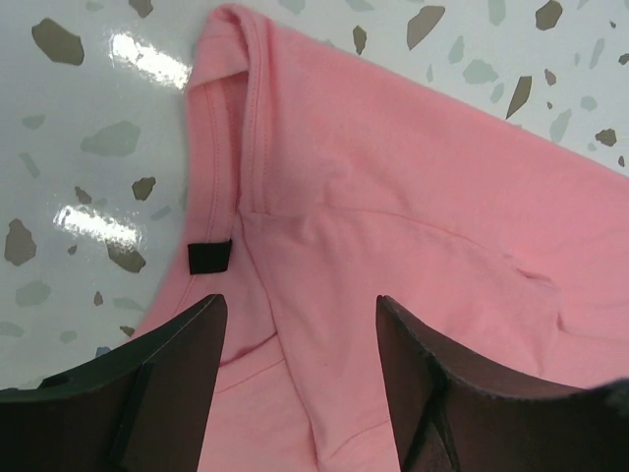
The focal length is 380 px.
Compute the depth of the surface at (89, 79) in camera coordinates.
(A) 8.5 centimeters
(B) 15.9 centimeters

B

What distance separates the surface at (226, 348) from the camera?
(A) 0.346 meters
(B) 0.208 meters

B

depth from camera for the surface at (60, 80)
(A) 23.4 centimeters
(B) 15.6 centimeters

B

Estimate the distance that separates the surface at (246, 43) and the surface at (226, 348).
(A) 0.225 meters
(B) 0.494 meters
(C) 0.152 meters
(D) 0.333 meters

C

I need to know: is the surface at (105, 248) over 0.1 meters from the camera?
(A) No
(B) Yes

B

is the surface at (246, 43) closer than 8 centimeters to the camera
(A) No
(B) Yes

A

